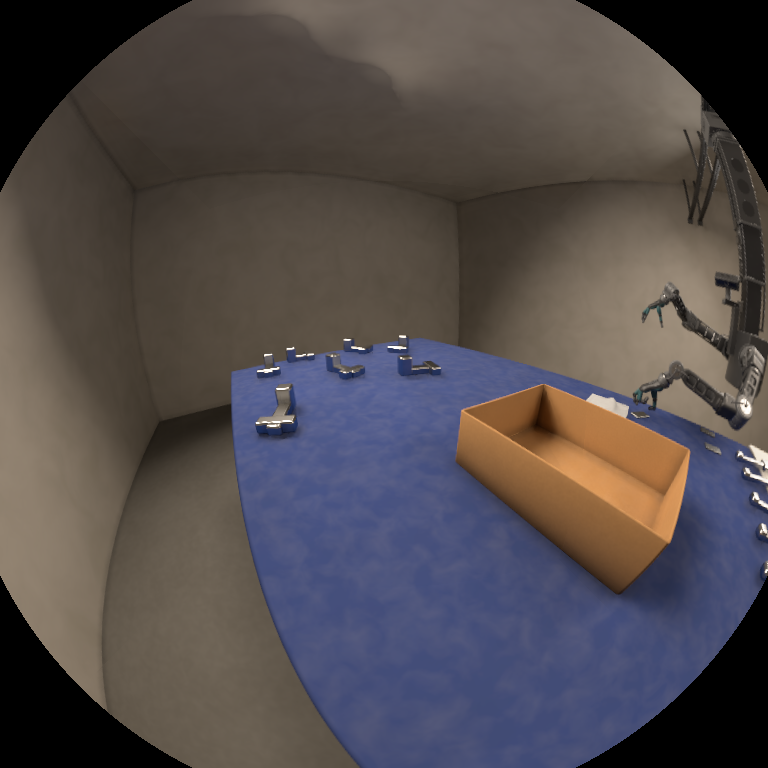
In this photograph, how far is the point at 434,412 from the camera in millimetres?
841

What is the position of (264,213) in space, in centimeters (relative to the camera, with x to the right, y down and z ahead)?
(-143.1, -204.2, 239.9)

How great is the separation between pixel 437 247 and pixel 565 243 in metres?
2.09

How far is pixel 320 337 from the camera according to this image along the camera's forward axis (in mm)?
3297

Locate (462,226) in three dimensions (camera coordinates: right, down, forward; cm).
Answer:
(140.1, -281.1, 388.3)

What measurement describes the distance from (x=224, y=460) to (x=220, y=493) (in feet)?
1.38

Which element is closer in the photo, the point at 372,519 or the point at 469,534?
the point at 469,534

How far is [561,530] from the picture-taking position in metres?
0.31

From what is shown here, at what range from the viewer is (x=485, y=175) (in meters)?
2.52

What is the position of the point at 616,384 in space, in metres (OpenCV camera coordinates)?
(2.985, 0.006, 2.376)

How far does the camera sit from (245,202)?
222.3cm

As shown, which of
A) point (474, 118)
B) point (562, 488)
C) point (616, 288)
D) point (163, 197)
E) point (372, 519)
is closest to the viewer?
point (562, 488)

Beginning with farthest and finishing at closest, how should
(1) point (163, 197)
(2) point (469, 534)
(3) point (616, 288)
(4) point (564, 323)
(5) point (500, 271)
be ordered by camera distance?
(5) point (500, 271) > (4) point (564, 323) > (3) point (616, 288) > (1) point (163, 197) > (2) point (469, 534)

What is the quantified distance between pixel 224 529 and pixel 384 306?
3354 mm

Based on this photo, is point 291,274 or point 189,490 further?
point 291,274

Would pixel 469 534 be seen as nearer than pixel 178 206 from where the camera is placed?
Yes

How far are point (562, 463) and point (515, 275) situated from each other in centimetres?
372.4

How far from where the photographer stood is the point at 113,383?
136.0 centimetres

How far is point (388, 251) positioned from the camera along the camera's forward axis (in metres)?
3.44

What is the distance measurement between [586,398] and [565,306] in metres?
2.76

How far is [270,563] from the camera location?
32.7 cm

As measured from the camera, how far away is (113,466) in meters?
1.10

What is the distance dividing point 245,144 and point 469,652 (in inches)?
131.47
